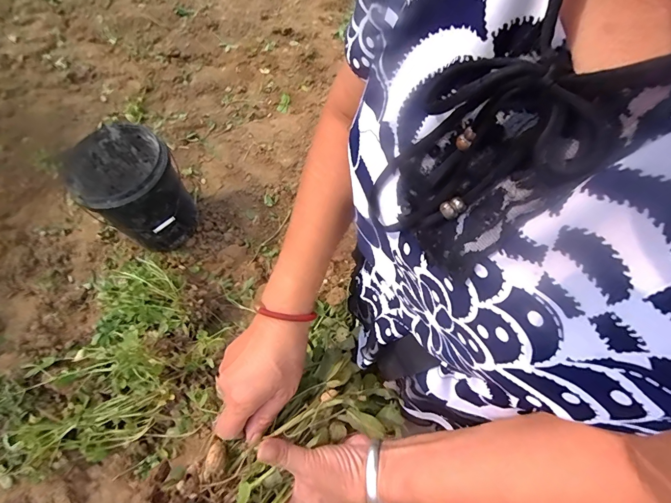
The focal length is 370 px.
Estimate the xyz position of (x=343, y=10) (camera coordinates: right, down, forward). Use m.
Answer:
(0.048, -1.520, 2.332)

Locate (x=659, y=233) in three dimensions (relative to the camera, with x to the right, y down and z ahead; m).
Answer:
(0.102, -0.006, 0.117)

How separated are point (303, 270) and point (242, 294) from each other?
112.9 centimetres

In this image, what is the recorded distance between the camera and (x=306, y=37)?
2.165m

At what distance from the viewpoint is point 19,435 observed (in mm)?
1116

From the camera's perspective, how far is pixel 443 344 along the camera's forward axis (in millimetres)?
236

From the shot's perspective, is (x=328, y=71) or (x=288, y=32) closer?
(x=328, y=71)

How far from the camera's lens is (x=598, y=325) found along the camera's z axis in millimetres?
133

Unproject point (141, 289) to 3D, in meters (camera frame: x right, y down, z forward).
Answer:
(-0.641, 0.125, 1.220)

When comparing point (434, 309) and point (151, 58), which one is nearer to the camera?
point (434, 309)

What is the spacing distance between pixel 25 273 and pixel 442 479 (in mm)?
1786

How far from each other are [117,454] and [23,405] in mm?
355

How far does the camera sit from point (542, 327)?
0.499ft

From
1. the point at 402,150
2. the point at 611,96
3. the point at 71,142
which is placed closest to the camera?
the point at 611,96

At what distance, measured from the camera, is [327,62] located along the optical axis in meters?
2.018

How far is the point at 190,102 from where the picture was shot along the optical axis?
1.901 metres

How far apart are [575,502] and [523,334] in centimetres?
15.2

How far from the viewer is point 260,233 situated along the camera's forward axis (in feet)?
4.908

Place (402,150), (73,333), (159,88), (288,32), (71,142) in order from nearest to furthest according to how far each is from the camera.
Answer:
1. (402,150)
2. (73,333)
3. (71,142)
4. (159,88)
5. (288,32)

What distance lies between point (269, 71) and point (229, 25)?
21.77 inches

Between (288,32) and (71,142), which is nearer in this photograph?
(71,142)

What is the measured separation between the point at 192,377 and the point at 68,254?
78.8cm

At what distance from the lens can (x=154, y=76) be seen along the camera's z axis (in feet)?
6.489
